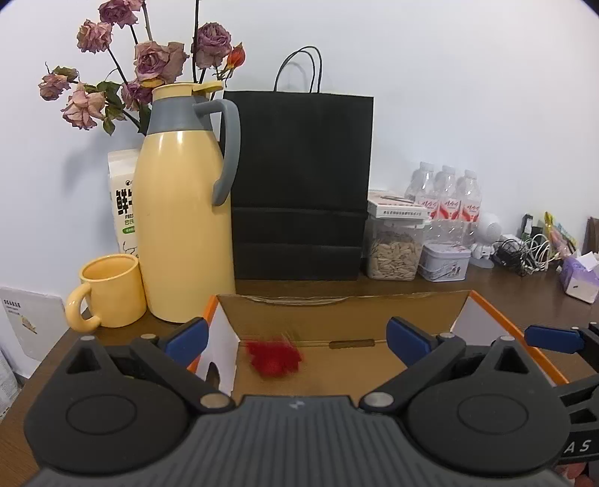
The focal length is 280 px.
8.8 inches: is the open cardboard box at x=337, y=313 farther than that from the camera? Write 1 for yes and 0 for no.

1

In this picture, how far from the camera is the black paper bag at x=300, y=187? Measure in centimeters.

Approx. 45.8 centimeters.

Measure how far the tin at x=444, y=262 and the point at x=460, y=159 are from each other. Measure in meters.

Approx. 0.270 meters.

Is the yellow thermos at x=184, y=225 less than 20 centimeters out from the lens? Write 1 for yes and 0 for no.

0

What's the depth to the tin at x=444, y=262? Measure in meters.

Approx. 0.498 meters.

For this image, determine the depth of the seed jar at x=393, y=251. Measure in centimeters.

Approx. 48.9 centimeters.

